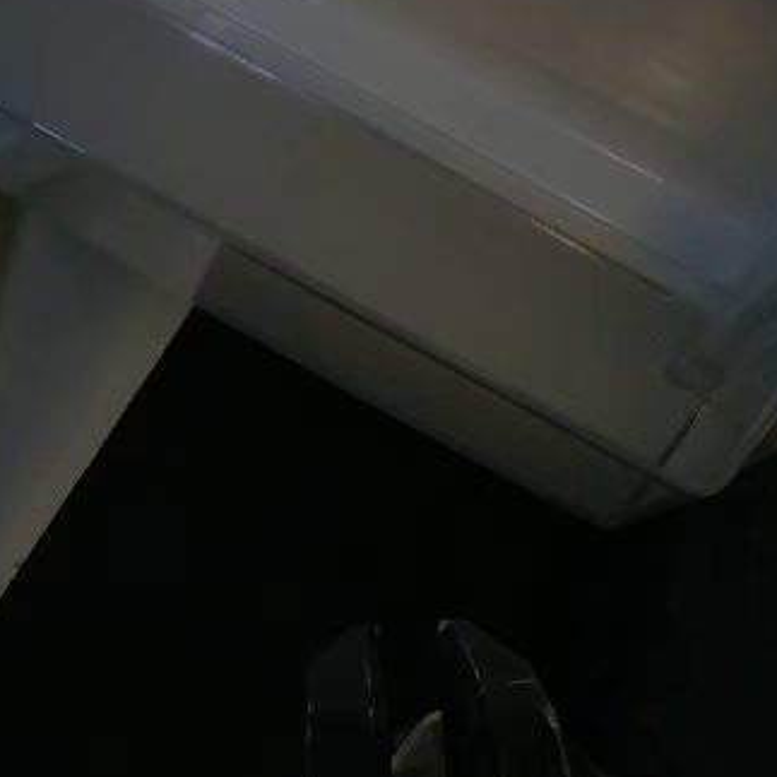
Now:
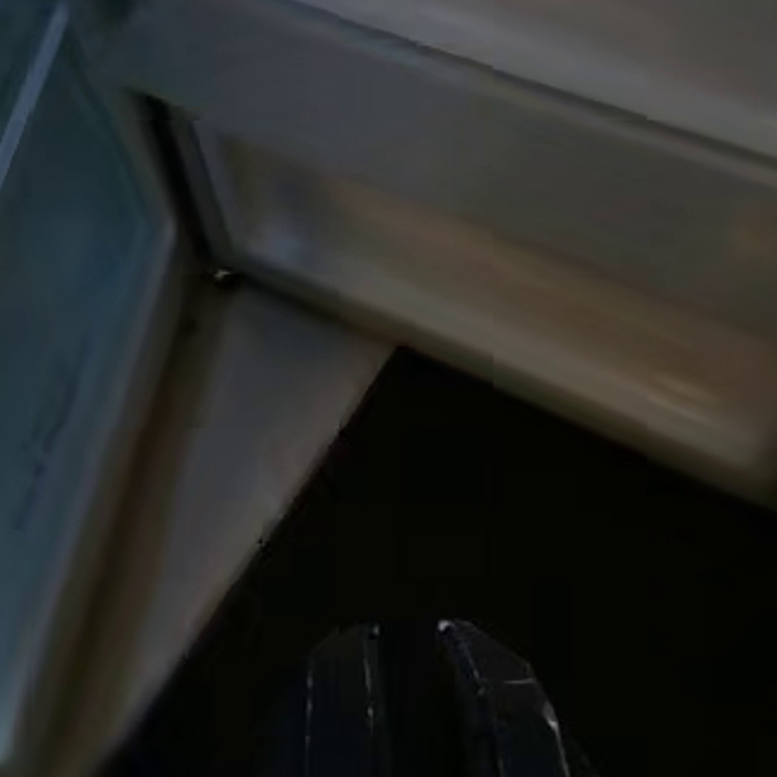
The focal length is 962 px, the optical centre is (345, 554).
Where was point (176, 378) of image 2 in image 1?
out of view
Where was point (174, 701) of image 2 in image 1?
out of view
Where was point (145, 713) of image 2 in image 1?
out of view
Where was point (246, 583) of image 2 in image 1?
[50, 551]
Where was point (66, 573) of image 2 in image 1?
out of view
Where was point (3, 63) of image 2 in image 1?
out of view
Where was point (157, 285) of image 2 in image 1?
out of view
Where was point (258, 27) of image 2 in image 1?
out of view
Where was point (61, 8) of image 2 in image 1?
out of view
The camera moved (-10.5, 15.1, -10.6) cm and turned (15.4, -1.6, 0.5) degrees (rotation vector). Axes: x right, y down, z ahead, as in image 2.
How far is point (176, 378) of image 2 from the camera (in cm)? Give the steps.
Same point in image 1: out of view, so can't triangulate
Depth by eye: about 79.3 cm
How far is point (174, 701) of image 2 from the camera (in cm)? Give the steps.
Same point in image 1: out of view, so can't triangulate
Depth by eye: about 70.7 cm
